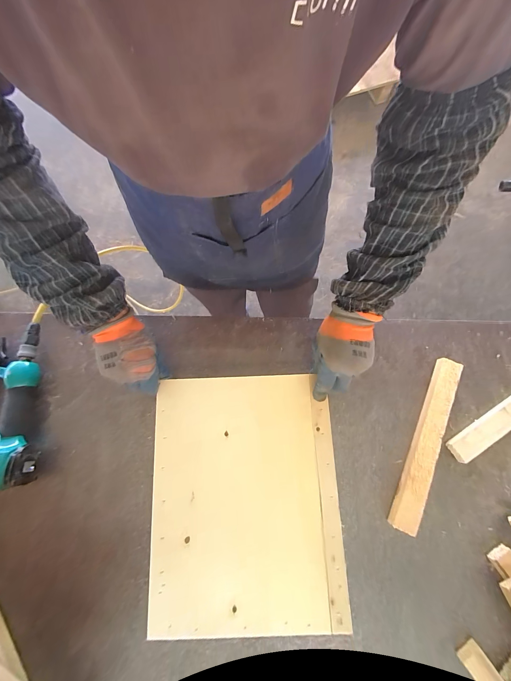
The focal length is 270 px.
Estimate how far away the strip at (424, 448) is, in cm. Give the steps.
Edge pixels: (453, 361), (401, 530)
Actual size ~ 29.3 cm
Apparent size = sqrt((453 - 401)**2 + (530 - 361)**2) = 177 px
Depth = focal length * actual size / apparent size = 270 * 29.3 / 177 = 44.7 cm
